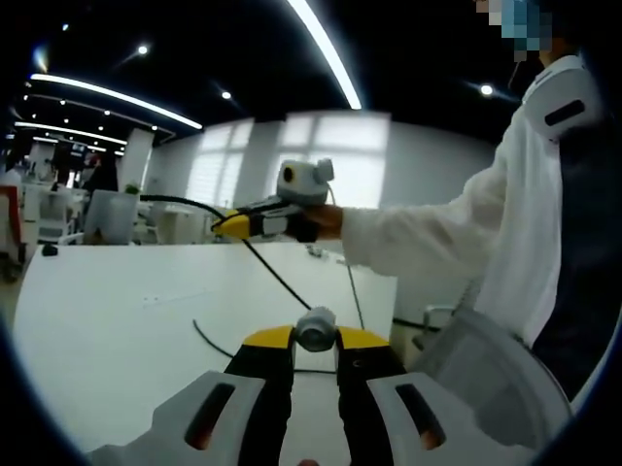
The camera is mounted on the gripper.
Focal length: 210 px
How far back from the lens is the spot at pixel (225, 130) in m? Reply in plain English. The spot at pixel (225, 130) sits 3.41 m from the camera.
Judge whether the spot at pixel (263, 146) lies more than 5 m away from the camera. no
Give me the range from the camera to the spot at pixel (151, 134). Report lengths in m. Reply in plain English. The estimated depth of the spot at pixel (151, 134) from the camera is 3.55 m.
the depth at the spot at pixel (195, 257) in m? Reply in plain English. Along the camera's viewing axis, the spot at pixel (195, 257) is 0.92 m out.
Find the depth of the spot at pixel (256, 306). Report lengths in m. Reply in plain English. The picture puts the spot at pixel (256, 306) at a depth of 0.62 m.
